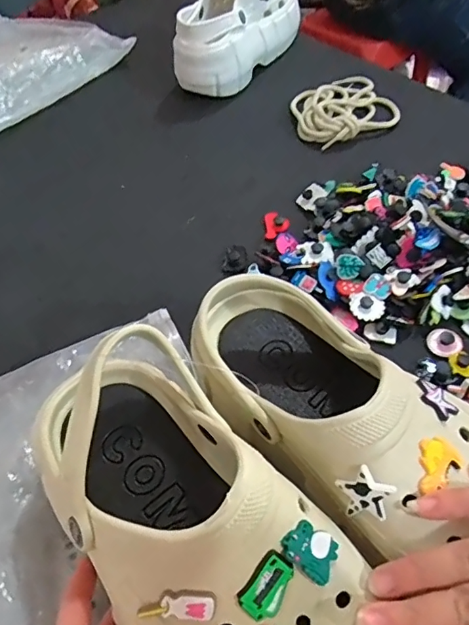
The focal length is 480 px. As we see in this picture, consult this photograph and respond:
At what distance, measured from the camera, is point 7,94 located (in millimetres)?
660

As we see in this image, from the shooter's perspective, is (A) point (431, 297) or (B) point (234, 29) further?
(B) point (234, 29)

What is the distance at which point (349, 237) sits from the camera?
0.44m

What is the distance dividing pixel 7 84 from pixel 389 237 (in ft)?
1.82

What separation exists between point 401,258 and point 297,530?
28.2 centimetres

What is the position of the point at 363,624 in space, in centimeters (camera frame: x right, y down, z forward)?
(5.7, 13.7, 20.9)

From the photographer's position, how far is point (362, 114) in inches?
23.50

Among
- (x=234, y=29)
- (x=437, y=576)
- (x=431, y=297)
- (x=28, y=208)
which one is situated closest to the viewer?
(x=437, y=576)

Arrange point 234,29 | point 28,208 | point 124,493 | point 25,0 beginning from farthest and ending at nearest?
point 25,0 > point 234,29 > point 28,208 > point 124,493

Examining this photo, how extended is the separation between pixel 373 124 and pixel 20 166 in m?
0.43

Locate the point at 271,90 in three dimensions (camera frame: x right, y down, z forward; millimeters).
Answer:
(52, -306, 672)

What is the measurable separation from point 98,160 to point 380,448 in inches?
20.11

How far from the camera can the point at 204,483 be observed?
27.8cm

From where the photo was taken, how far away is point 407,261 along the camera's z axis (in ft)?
1.40

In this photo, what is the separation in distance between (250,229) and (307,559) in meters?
0.34

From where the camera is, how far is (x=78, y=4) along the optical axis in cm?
128.9

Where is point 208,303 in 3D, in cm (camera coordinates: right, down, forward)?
(-1.6, -0.5, 29.0)

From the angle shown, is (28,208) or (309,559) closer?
(309,559)

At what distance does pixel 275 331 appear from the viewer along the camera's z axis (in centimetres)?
34.2

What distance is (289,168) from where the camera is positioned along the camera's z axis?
56.0cm

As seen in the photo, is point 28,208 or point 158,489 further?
point 28,208

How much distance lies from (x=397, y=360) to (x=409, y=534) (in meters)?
0.18

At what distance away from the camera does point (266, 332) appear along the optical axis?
0.34 metres
